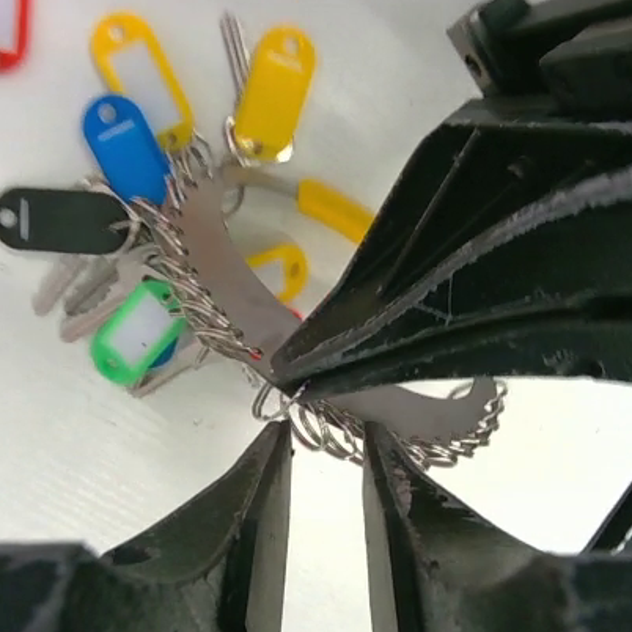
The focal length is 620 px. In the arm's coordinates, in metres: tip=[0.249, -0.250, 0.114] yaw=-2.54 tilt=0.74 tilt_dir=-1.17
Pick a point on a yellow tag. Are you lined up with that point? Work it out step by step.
Yellow tag: pixel (132, 65)
Where the gripper would land, going straight down: (282, 363)
Gap right in the image ≈ -0.050 m
Gap up in the image ≈ 0.109 m
Image right, in the arm's axes = (cos(yaw), sin(yaw)) = (cos(-2.54), sin(-2.54)) = (-0.824, -0.566)
Image up, in the arm's axes = (-sin(yaw), cos(yaw)) = (0.566, -0.824)
Move = gap right × image right + gap up × image up = -0.050 × (-0.824, -0.566) + 0.109 × (0.566, -0.824) = (0.103, -0.062) m
Goal = tip + move = (0.249, -0.250) + (0.103, -0.062) = (0.352, -0.312) m
Length of the move = √(0.103² + (-0.062)²) = 0.120 m
Lined up (within 0.02 m)? 0.120 ≥ 0.02, so no
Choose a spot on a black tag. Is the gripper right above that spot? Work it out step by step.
Black tag: pixel (46, 220)
Where the gripper would land, going straight down: (282, 363)
Gap right in the image ≈ -0.082 m
Gap up in the image ≈ 0.056 m
Image right, in the arm's axes = (cos(yaw), sin(yaw)) = (cos(-2.54), sin(-2.54)) = (-0.824, -0.566)
Image up, in the arm's axes = (-sin(yaw), cos(yaw)) = (0.566, -0.824)
Move = gap right × image right + gap up × image up = -0.082 × (-0.824, -0.566) + 0.056 × (0.566, -0.824) = (0.099, 0.000) m
Goal = tip + move = (0.249, -0.250) + (0.099, 0.000) = (0.348, -0.250) m
Length of the move = √(0.099² + 0.000²) = 0.099 m
Lined up (within 0.02 m)? 0.099 ≥ 0.02, so no
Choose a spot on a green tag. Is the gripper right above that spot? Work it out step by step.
Green tag: pixel (146, 323)
Where the gripper would land, going straight down: (282, 363)
Gap right in the image ≈ -0.050 m
Gap up in the image ≈ 0.019 m
Image right, in the arm's axes = (cos(yaw), sin(yaw)) = (cos(-2.54), sin(-2.54)) = (-0.824, -0.566)
Image up, in the arm's axes = (-sin(yaw), cos(yaw)) = (0.566, -0.824)
Move = gap right × image right + gap up × image up = -0.050 × (-0.824, -0.566) + 0.019 × (0.566, -0.824) = (0.052, 0.013) m
Goal = tip + move = (0.249, -0.250) + (0.052, 0.013) = (0.301, -0.237) m
Length of the move = √(0.052² + 0.013²) = 0.054 m
Lined up (within 0.02 m)? 0.054 ≥ 0.02, so no
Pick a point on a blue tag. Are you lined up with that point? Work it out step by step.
Blue tag: pixel (120, 135)
Where the gripper would land, going straight down: (282, 363)
Gap right in the image ≈ -0.055 m
Gap up in the image ≈ 0.084 m
Image right, in the arm's axes = (cos(yaw), sin(yaw)) = (cos(-2.54), sin(-2.54)) = (-0.824, -0.566)
Image up, in the arm's axes = (-sin(yaw), cos(yaw)) = (0.566, -0.824)
Move = gap right × image right + gap up × image up = -0.055 × (-0.824, -0.566) + 0.084 × (0.566, -0.824) = (0.093, -0.038) m
Goal = tip + move = (0.249, -0.250) + (0.093, -0.038) = (0.342, -0.288) m
Length of the move = √(0.093² + (-0.038)²) = 0.100 m
Lined up (within 0.02 m)? 0.100 ≥ 0.02, so no
